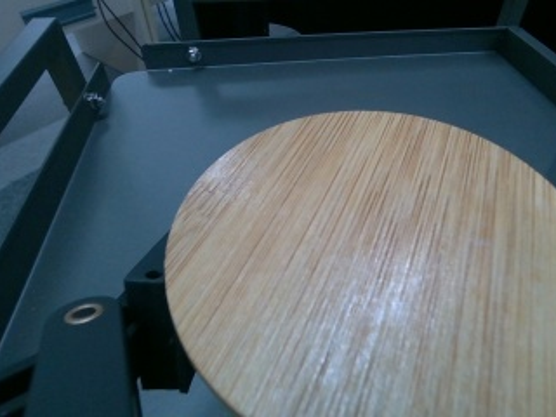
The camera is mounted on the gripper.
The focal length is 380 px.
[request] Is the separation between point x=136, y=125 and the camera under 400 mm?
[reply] yes
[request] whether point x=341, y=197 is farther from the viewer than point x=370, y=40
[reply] no
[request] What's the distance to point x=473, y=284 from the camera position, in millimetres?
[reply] 64
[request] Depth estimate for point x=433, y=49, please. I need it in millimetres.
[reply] 283
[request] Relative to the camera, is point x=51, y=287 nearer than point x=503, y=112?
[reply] yes
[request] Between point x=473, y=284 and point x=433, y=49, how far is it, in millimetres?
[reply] 272
